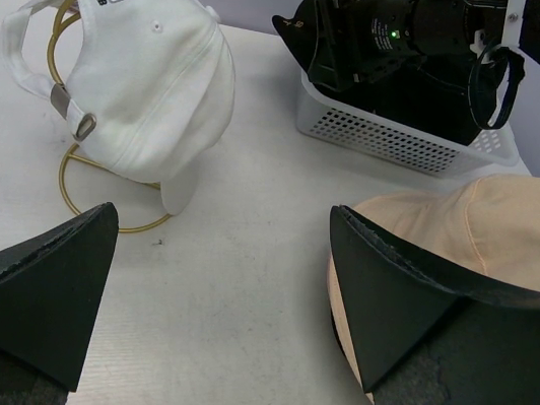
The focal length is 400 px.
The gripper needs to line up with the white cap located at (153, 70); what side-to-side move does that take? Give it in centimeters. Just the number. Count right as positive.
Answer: -5.6
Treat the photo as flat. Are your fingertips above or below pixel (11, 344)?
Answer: above
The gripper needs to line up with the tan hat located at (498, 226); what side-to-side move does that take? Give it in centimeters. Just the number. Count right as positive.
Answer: +19.0
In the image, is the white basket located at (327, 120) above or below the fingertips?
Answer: above
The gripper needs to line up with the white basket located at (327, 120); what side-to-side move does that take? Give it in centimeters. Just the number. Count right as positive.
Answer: +12.2
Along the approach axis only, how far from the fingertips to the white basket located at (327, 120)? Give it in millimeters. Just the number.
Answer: 316
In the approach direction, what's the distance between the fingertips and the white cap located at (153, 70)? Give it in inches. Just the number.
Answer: 5.6
